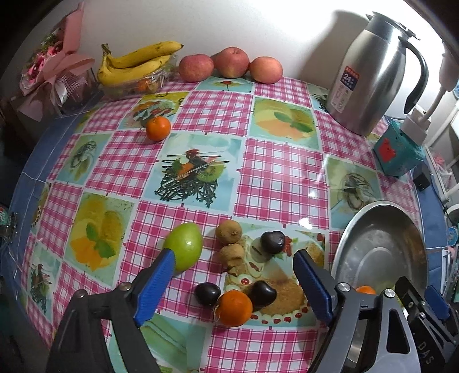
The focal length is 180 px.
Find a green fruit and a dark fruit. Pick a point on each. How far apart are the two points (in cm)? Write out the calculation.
Green fruit: at (184, 240), depth ≈ 15.7 cm
Dark fruit: at (208, 293), depth ≈ 15.1 cm
Offset across the image ≈ 5.6 cm
Depth offset = 15.7 - 15.1 = 0.6 cm
Straight-line distance = √(offset across the image² + depth offset²) = √(5.6² + 0.6²) = 5.6 cm
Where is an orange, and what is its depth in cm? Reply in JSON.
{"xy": [235, 308], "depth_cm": 13.3}
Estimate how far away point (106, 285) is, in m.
0.160
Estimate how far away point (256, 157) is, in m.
0.237
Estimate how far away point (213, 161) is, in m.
0.232
